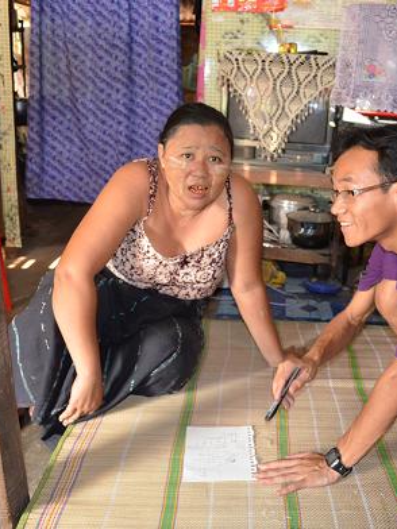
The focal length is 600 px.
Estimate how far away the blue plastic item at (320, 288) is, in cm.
380.9
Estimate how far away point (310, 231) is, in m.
3.94
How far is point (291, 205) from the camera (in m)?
4.17
